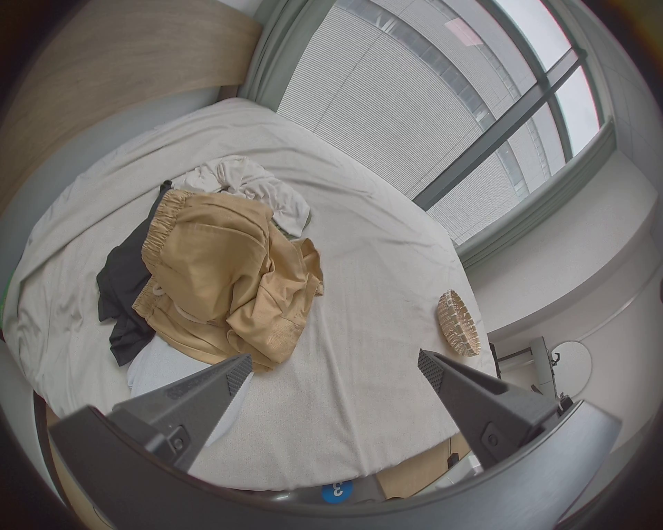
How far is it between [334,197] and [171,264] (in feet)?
1.914

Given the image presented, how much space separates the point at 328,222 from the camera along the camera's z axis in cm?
54.9

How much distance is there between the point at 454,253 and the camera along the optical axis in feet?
4.203

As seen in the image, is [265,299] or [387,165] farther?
[387,165]

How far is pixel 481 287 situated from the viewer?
1.625 meters

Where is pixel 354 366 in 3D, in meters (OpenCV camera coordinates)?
(0.051, 0.218, 0.351)

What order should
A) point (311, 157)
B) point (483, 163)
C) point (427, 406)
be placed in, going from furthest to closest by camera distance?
1. point (483, 163)
2. point (311, 157)
3. point (427, 406)

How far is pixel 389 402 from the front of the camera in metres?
0.338

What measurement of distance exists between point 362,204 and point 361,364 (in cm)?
61.3

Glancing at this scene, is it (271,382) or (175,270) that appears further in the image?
(271,382)

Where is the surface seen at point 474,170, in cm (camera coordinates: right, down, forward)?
(114.0, -74.9, 106.8)

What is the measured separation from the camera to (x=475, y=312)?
91.4cm

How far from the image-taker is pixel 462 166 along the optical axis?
1.082 metres

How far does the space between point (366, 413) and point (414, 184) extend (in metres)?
1.568

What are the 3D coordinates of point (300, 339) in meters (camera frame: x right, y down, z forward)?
(-0.057, 0.141, 0.321)

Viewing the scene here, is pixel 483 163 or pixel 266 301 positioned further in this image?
pixel 483 163

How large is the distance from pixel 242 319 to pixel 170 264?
0.118m

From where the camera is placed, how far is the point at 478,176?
1.095m

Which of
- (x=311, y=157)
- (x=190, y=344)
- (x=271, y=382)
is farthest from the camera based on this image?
(x=311, y=157)

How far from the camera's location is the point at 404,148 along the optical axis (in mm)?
1117

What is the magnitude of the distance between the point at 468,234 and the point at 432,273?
4.161 feet

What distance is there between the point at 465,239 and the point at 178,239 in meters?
2.168

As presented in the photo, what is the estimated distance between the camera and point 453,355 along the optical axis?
53.8cm
